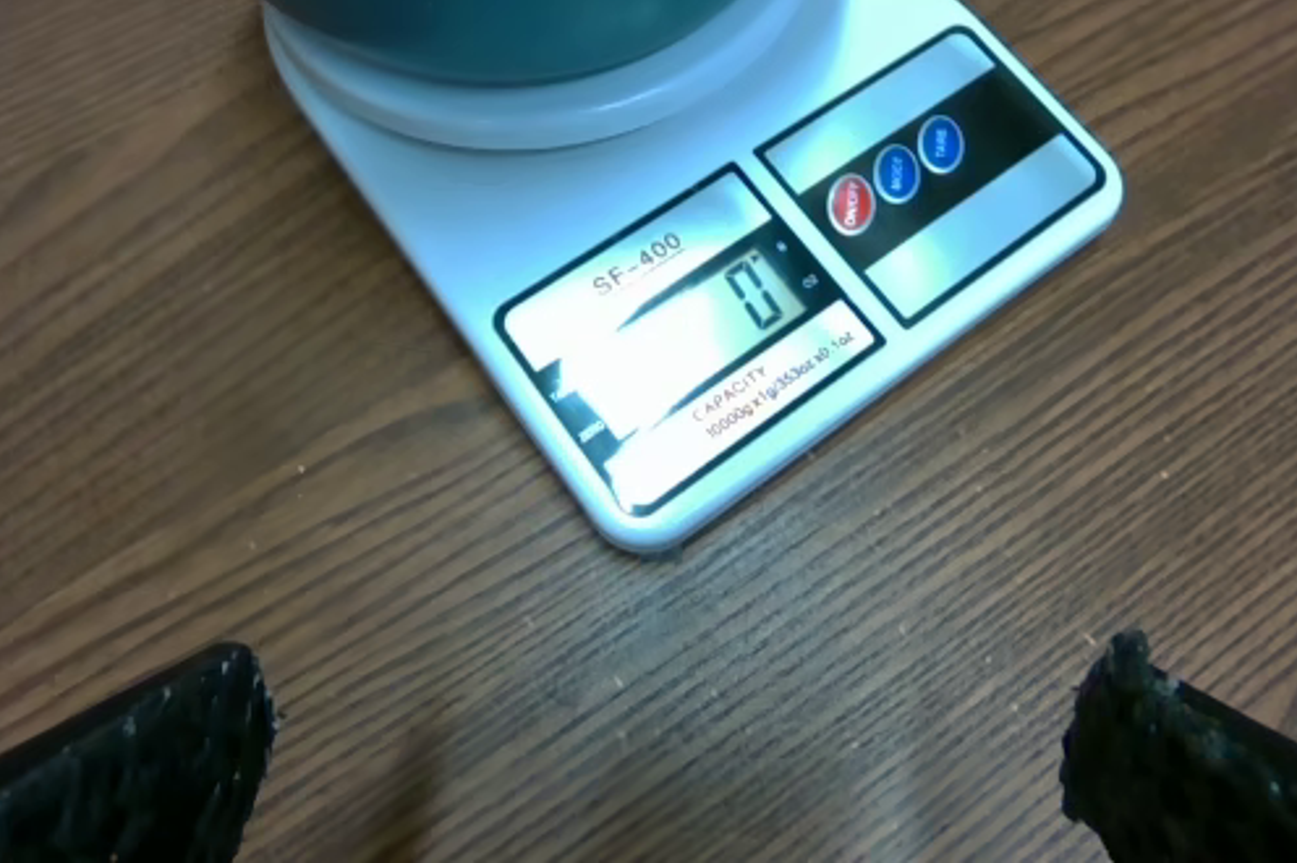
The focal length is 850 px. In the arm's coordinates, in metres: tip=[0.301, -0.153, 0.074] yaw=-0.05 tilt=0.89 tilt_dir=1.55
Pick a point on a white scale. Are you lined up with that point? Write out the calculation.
White scale: at (709, 231)
Going straight down, the gripper lands at: (691, 735)
Error right in the picture ~ 0.004 m
Error up in the picture ~ 0.104 m
Picture right, in the arm's axes = (cos(yaw), sin(yaw)) = (cos(-0.05), sin(-0.05)) = (0.999, -0.050)
Picture up, in the arm's axes = (-sin(yaw), cos(yaw)) = (0.050, 0.999)
Move = error right * picture right + error up * picture up = 0.004 * (0.999, -0.050) + 0.104 * (0.050, 0.999) = (0.009, 0.104) m
Target = tip + move = (0.301, -0.153) + (0.009, 0.104) = (0.310, -0.049) m
Length of the move = sqrt(0.009**2 + 0.104**2) = 0.104 m
Lined up (within 0.02 m)? 0.104 >= 0.02, so no
